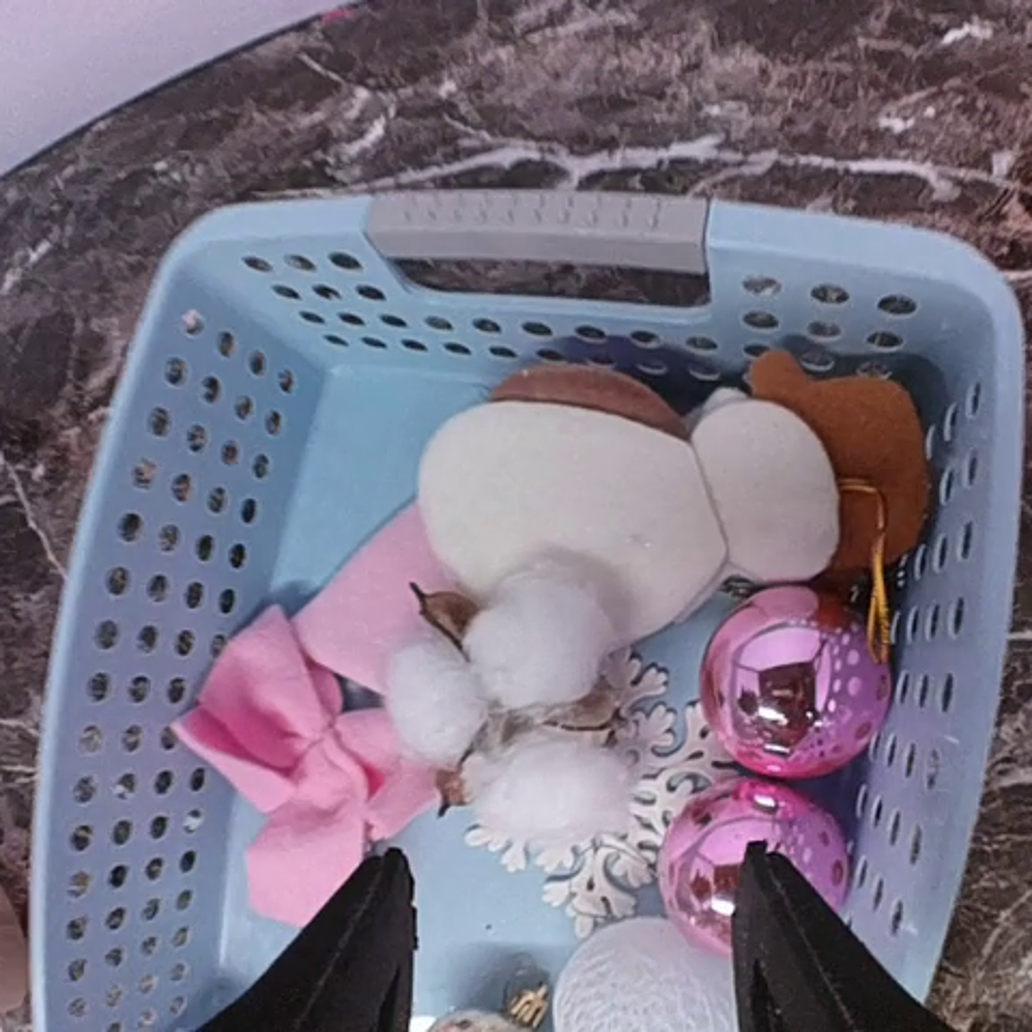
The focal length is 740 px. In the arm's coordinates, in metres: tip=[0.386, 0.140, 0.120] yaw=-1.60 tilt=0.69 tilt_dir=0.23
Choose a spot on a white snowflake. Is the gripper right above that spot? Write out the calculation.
White snowflake: pixel (624, 850)
Going straight down, the gripper lands at: (655, 785)
Gap right in the picture ≈ -0.008 m
Gap up in the picture ≈ -0.019 m
Picture right, in the arm's axes = (cos(yaw), sin(yaw)) = (cos(-1.60), sin(-1.60)) = (-0.029, -1.000)
Picture up, in the arm's axes = (-sin(yaw), cos(yaw)) = (1.000, -0.029)
Move = gap right × picture right + gap up × picture up = -0.008 × (-0.029, -1.000) + (-0.019) × (1.000, -0.029) = (-0.019, 0.009) m
Target = tip + move = (0.386, 0.140) + (-0.019, 0.009) = (0.367, 0.149) m
Length of the move = √((-0.019)² + 0.009²) = 0.021 m
Lined up (within 0.02 m)? 0.021 ≥ 0.02, so no
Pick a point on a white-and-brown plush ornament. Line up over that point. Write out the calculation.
White-and-brown plush ornament: pixel (613, 495)
Going straight down, the gripper lands at: (655, 785)
Gap right in the picture ≈ -0.004 m
Gap up in the picture ≈ 0.073 m
Picture right, in the arm's axes = (cos(yaw), sin(yaw)) = (cos(-1.60), sin(-1.60)) = (-0.029, -1.000)
Picture up, in the arm's axes = (-sin(yaw), cos(yaw)) = (1.000, -0.029)
Move = gap right × picture right + gap up × picture up = -0.004 × (-0.029, -1.000) + 0.073 × (1.000, -0.029) = (0.073, 0.002) m
Target = tip + move = (0.386, 0.140) + (0.073, 0.002) = (0.459, 0.142) m
Length of the move = √(0.073² + 0.002²) = 0.073 m
Lined up before moving (within 0.02 m)? 0.073 ≥ 0.02, so no
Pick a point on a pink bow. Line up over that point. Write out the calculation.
Pink bow: pixel (302, 753)
Going straight down, the gripper lands at: (655, 785)
Gap right in the picture ≈ -0.107 m
Gap up in the picture ≈ 0.005 m
Picture right, in the arm's axes = (cos(yaw), sin(yaw)) = (cos(-1.60), sin(-1.60)) = (-0.029, -1.000)
Picture up, in the arm's axes = (-sin(yaw), cos(yaw)) = (1.000, -0.029)
Move = gap right × picture right + gap up × picture up = -0.107 × (-0.029, -1.000) + 0.005 × (1.000, -0.029) = (0.008, 0.107) m
Target = tip + move = (0.386, 0.140) + (0.008, 0.107) = (0.394, 0.247) m
Length of the move = √(0.008² + 0.107²) = 0.107 m
Lined up before moving (within 0.02 m)? 0.107 ≥ 0.02, so no
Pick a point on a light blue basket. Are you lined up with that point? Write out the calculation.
Light blue basket: pixel (162, 495)
Going straight down, the gripper lands at: (655, 785)
Gap right in the picture ≈ -0.127 m
Gap up in the picture ≈ 0.076 m
Picture right, in the arm's axes = (cos(yaw), sin(yaw)) = (cos(-1.60), sin(-1.60)) = (-0.029, -1.000)
Picture up, in the arm's axes = (-sin(yaw), cos(yaw)) = (1.000, -0.029)
Move = gap right × picture right + gap up × picture up = -0.127 × (-0.029, -1.000) + 0.076 × (1.000, -0.029) = (0.080, 0.125) m
Target = tip + move = (0.386, 0.140) + (0.080, 0.125) = (0.466, 0.265) m
Length of the move = √(0.080² + 0.125²) = 0.148 m
Lined up (within 0.02 m)? 0.148 ≥ 0.02, so no
